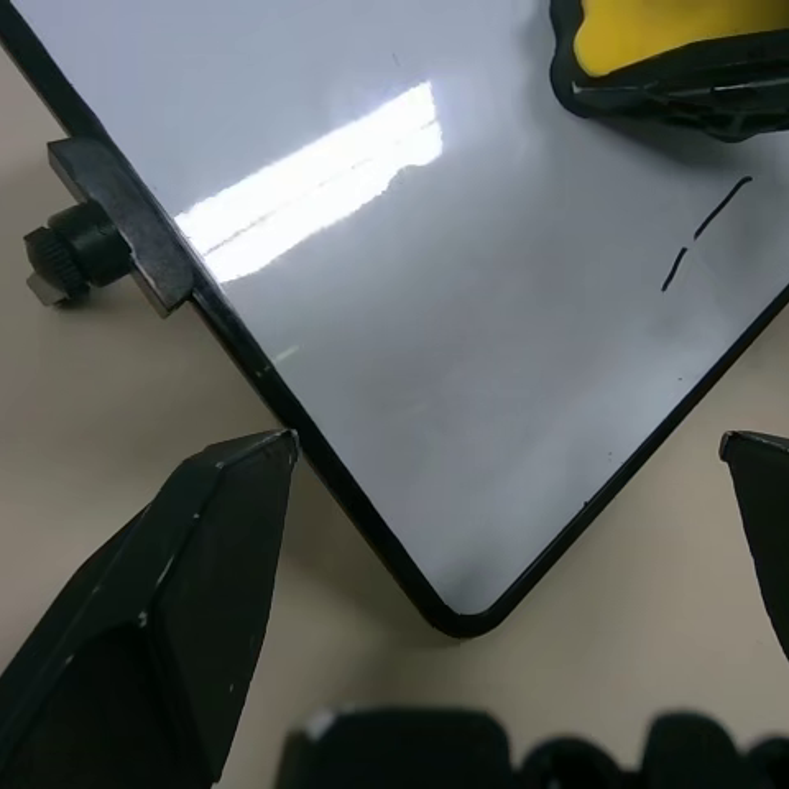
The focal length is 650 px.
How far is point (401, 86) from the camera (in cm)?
14.2
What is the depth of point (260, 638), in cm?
8.7
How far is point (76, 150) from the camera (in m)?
0.105
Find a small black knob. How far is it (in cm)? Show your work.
Location: (78, 253)
Edge pixels: (32, 276), (116, 231)
Apparent size = √((116 − 32)² + (276 − 231)²) = 95 px
True size ≈ 1.5 cm
Distance from the camera = focal length × true size ÷ apparent size = 650 × 1.5 ÷ 95 = 10.3 cm
